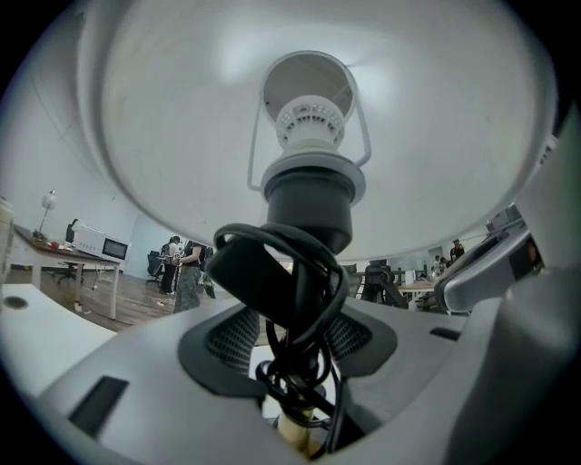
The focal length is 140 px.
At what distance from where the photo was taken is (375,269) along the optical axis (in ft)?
5.09

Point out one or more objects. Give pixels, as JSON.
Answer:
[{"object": "black cord", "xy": [337, 302]}]

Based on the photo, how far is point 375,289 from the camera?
5.032 ft
